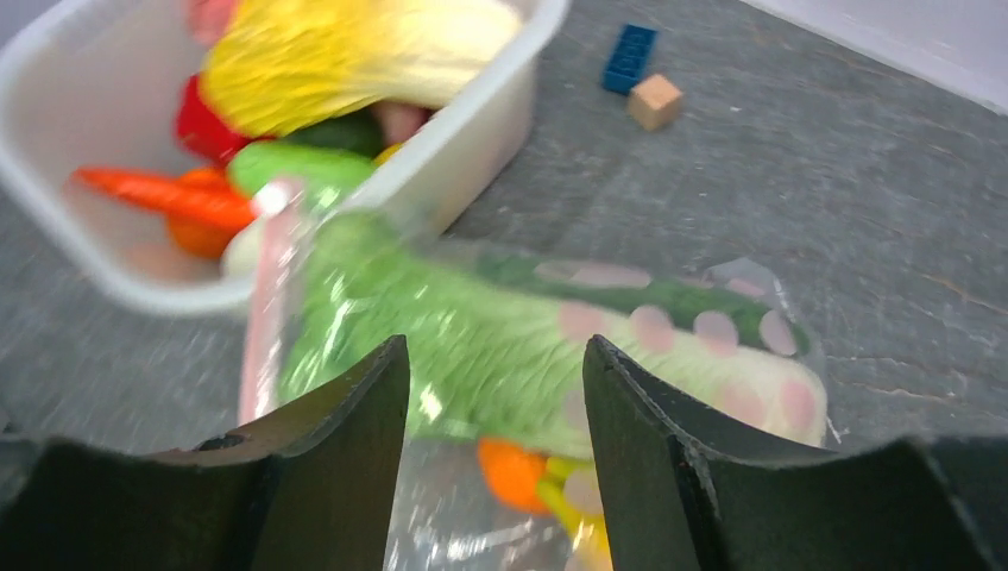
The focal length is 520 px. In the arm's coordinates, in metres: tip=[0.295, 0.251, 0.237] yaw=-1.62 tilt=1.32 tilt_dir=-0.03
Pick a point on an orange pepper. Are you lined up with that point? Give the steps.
Orange pepper: pixel (512, 466)
Spot straight below the gripper: (510, 407)
Offset right in the picture: about -0.002 m
Offset up in the picture: about -0.020 m
Picture right, in the arm's axes = (cos(yaw), sin(yaw)) = (cos(-1.62), sin(-1.62)) = (-0.049, -0.999)
Picture up, in the arm's axes = (-sin(yaw), cos(yaw)) = (0.999, -0.049)
Move = offset right * picture right + offset up * picture up = -0.002 * (-0.049, -0.999) + (-0.020) * (0.999, -0.049) = (-0.020, 0.003) m
Target = tip + move = (0.295, 0.251) + (-0.020, 0.003) = (0.275, 0.254) m
Distance to move = sqrt((-0.020)^2 + 0.003^2) = 0.02022 m
Lined up (within 0.02 m)? 0.02022 >= 0.02, so no
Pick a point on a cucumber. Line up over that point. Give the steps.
Cucumber: pixel (351, 133)
Spot straight below the gripper: (510, 407)
Offset right in the picture: about -0.115 m
Offset up in the picture: about 0.204 m
Picture right, in the arm's axes = (cos(yaw), sin(yaw)) = (cos(-1.62), sin(-1.62)) = (-0.049, -0.999)
Picture up, in the arm's axes = (-sin(yaw), cos(yaw)) = (0.999, -0.049)
Move = offset right * picture right + offset up * picture up = -0.115 * (-0.049, -0.999) + 0.204 * (0.999, -0.049) = (0.209, 0.105) m
Target = tip + move = (0.295, 0.251) + (0.209, 0.105) = (0.504, 0.356) m
Distance to move = sqrt(0.209^2 + 0.105^2) = 0.234 m
Lined up before the move (within 0.02 m)? 0.234 >= 0.02, so no
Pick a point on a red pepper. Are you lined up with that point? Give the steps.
Red pepper: pixel (208, 137)
Spot straight below the gripper: (510, 407)
Offset right in the picture: about -0.235 m
Offset up in the picture: about 0.221 m
Picture right, in the arm's axes = (cos(yaw), sin(yaw)) = (cos(-1.62), sin(-1.62)) = (-0.049, -0.999)
Picture up, in the arm's axes = (-sin(yaw), cos(yaw)) = (0.999, -0.049)
Move = offset right * picture right + offset up * picture up = -0.235 * (-0.049, -0.999) + 0.221 * (0.999, -0.049) = (0.232, 0.224) m
Target = tip + move = (0.295, 0.251) + (0.232, 0.224) = (0.527, 0.475) m
Distance to move = sqrt(0.232^2 + 0.224^2) = 0.322 m
Lined up (within 0.02 m)? 0.322 >= 0.02, so no
